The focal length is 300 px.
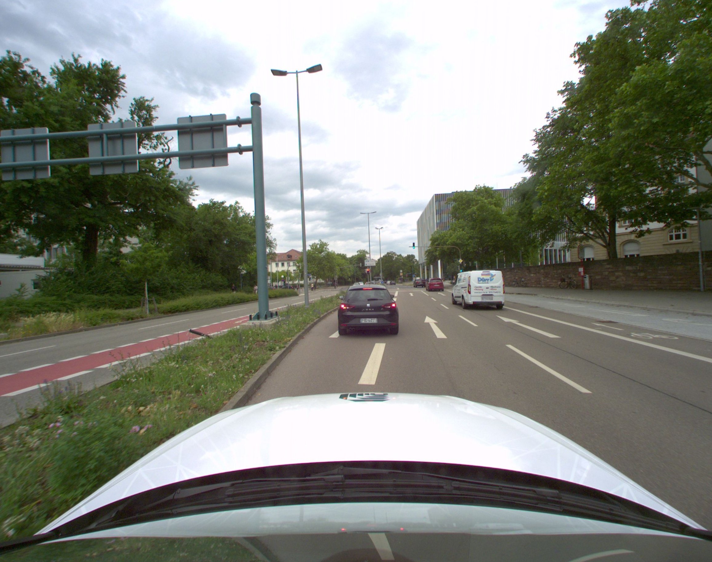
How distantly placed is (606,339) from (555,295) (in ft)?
48.0

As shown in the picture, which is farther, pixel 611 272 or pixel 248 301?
pixel 248 301

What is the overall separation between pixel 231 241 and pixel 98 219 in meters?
16.6

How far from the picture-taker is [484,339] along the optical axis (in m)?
7.59

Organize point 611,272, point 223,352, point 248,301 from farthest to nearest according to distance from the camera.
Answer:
1. point 248,301
2. point 611,272
3. point 223,352

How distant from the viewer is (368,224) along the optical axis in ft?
156

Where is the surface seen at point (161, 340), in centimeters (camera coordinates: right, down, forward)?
(-590, 180, 911)

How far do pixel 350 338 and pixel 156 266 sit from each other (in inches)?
626

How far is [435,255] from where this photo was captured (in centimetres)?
4721

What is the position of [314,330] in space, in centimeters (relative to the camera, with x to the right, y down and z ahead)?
(-131, 155, 942)

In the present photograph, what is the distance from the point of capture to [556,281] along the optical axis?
27217 mm

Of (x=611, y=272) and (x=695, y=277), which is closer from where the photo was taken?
(x=695, y=277)

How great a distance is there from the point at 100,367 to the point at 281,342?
3.65 meters

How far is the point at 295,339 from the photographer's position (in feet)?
24.8

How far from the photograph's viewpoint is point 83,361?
6.95 m

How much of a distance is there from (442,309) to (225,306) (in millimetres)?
17775

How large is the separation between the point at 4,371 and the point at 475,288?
15.5m

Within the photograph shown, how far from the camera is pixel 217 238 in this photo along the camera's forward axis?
3683cm

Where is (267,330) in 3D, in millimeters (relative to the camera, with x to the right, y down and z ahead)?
(-2224, 1222, 7521)

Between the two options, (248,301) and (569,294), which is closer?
(569,294)

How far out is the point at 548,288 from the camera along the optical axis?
27.5 metres

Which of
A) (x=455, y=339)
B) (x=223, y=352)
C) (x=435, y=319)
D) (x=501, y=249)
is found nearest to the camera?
(x=223, y=352)

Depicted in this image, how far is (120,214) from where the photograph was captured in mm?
21794
